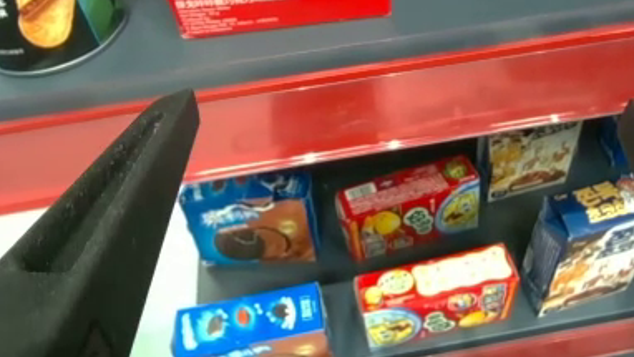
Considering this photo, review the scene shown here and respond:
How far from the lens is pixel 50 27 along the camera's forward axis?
0.749 ft

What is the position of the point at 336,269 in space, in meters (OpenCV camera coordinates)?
(0.023, 0.101, 0.613)

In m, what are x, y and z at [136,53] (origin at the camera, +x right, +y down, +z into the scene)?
(-0.079, -0.055, 0.245)

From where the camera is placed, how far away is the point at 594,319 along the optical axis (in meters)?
0.535

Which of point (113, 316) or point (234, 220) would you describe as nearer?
point (113, 316)

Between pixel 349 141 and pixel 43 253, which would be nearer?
pixel 43 253

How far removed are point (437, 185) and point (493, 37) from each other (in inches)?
13.71

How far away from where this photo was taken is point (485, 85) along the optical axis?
0.752 ft

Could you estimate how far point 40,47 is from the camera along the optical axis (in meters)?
0.233

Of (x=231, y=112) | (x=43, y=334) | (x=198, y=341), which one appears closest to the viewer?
(x=43, y=334)

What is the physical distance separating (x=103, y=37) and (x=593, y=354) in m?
0.563

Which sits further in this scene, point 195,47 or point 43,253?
point 195,47

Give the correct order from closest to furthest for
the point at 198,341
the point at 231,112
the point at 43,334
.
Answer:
the point at 43,334
the point at 231,112
the point at 198,341

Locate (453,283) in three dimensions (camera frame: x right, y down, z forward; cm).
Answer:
(12.7, 9.6, 49.7)

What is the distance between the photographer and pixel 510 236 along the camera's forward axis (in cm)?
60.6

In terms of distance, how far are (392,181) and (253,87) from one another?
36.6cm

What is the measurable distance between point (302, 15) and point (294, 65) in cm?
2.4

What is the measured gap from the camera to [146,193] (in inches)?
3.97

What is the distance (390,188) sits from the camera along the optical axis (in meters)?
0.569

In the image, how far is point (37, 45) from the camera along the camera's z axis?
0.232 m

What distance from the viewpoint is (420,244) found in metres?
0.611

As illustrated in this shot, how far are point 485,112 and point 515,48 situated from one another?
0.031 m

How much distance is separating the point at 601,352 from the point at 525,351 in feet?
0.295
